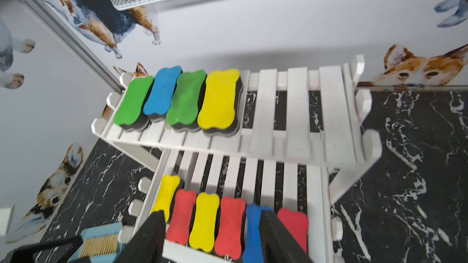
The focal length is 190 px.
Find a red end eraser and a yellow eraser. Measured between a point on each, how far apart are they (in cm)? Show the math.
Red end eraser: at (186, 197), depth: about 30.3 cm
Yellow eraser: at (203, 233), depth: about 26.8 cm
Difference across the image: about 4.4 cm
Depth difference = 30.3 - 26.8 = 3.5 cm
Total distance = sqrt(difference across the image^2 + depth difference^2) = sqrt(4.4^2 + 3.5^2) = 5.6 cm
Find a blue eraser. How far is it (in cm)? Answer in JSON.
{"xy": [160, 99], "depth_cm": 22.3}
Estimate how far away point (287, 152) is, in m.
0.166
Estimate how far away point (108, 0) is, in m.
0.493
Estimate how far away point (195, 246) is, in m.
0.264
